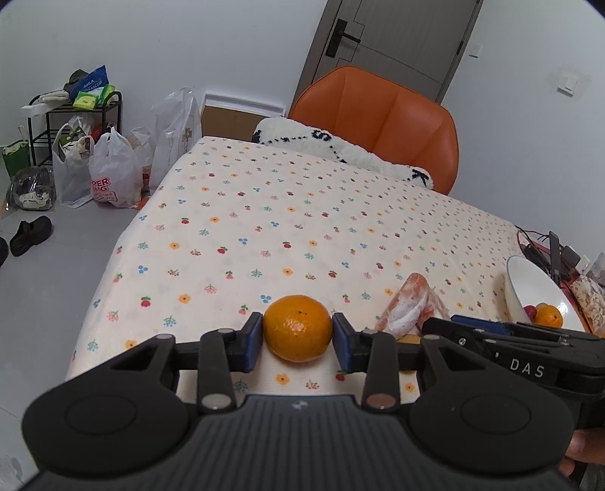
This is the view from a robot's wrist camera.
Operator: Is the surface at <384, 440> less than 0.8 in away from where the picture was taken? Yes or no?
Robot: No.
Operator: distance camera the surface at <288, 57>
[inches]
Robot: 49.7 in.
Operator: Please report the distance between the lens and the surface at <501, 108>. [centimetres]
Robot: 101.1 cm.
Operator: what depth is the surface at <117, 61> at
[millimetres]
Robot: 1064 mm.
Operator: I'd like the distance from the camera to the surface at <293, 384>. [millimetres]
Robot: 151 mm.
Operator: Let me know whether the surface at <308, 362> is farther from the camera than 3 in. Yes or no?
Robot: Yes.
